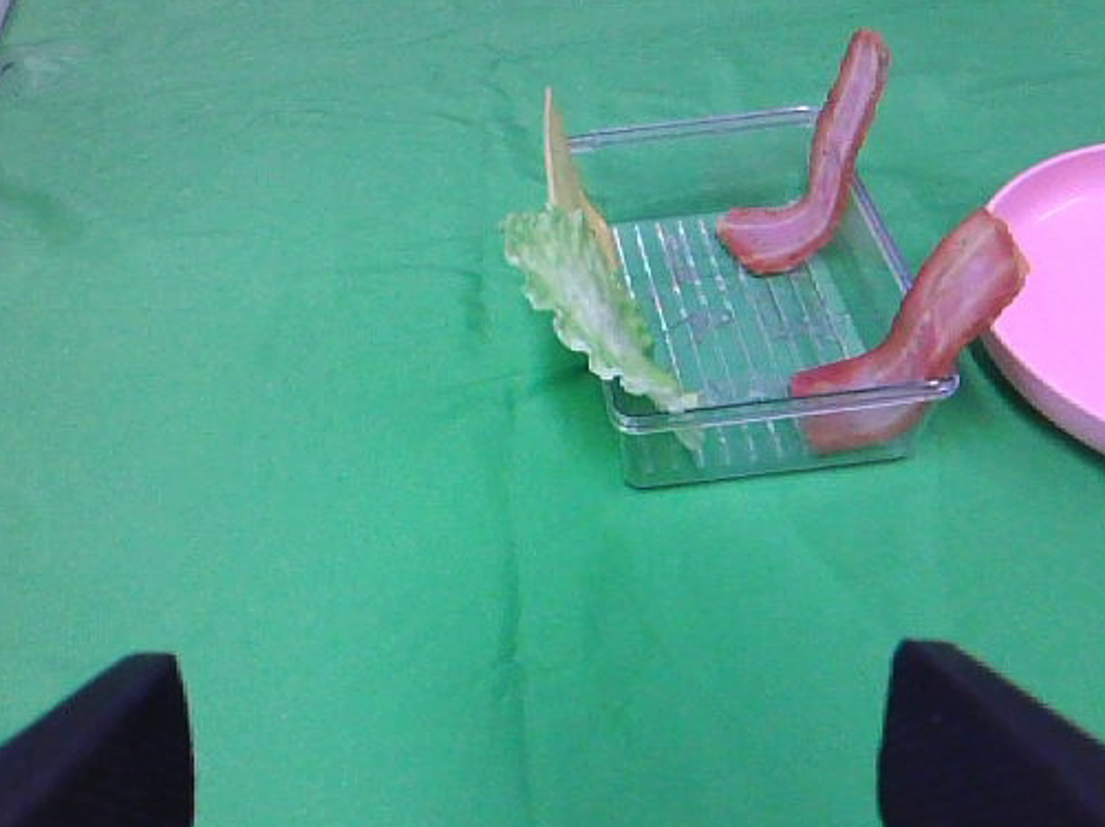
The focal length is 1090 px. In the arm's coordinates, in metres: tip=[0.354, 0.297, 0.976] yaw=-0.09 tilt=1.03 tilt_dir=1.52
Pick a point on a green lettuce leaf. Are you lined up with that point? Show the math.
Green lettuce leaf: at (572, 285)
Spot straight below the gripper: below the picture
Gap right in the picture: about 0.010 m
Gap up in the picture: about 0.261 m
Picture right, in the arm's axes = (cos(yaw), sin(yaw)) = (cos(-0.09), sin(-0.09)) = (0.996, -0.090)
Picture up, in the arm's axes = (-sin(yaw), cos(yaw)) = (0.090, 0.996)
Move = gap right * picture right + gap up * picture up = 0.010 * (0.996, -0.090) + 0.261 * (0.090, 0.996) = (0.033, 0.259) m
Target = tip + move = (0.354, 0.297) + (0.033, 0.259) = (0.387, 0.556) m
Distance to move = sqrt(0.033^2 + 0.259^2) = 0.261 m
Lined up (within 0.02 m)? 0.261 >= 0.02, so no
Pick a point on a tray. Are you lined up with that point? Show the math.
Tray: at (735, 331)
Spot straight below the gripper: below the picture
Gap right in the picture: about 0.085 m
Gap up in the picture: about 0.301 m
Picture right, in the arm's axes = (cos(yaw), sin(yaw)) = (cos(-0.09), sin(-0.09)) = (0.996, -0.090)
Picture up, in the arm's axes = (-sin(yaw), cos(yaw)) = (0.090, 0.996)
Move = gap right * picture right + gap up * picture up = 0.085 * (0.996, -0.090) + 0.301 * (0.090, 0.996) = (0.112, 0.292) m
Target = tip + move = (0.354, 0.297) + (0.112, 0.292) = (0.466, 0.589) m
Distance to move = sqrt(0.112^2 + 0.292^2) = 0.313 m
Lined up (within 0.02 m)? 0.313 >= 0.02, so no
